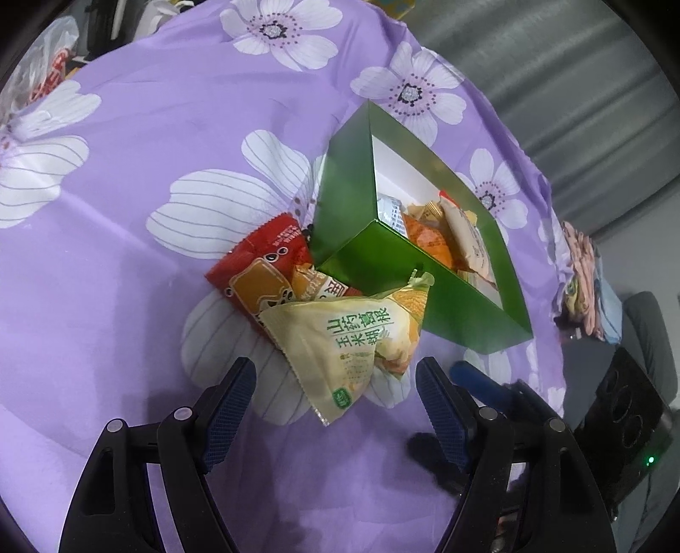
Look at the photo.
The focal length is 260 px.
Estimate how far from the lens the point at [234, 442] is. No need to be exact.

10 cm

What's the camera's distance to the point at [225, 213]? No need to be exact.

15 cm

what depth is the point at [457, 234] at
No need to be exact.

20 cm

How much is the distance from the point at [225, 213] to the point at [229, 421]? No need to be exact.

12 cm

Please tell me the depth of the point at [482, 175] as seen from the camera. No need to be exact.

47 cm

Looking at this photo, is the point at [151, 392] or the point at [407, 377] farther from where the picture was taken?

the point at [407, 377]

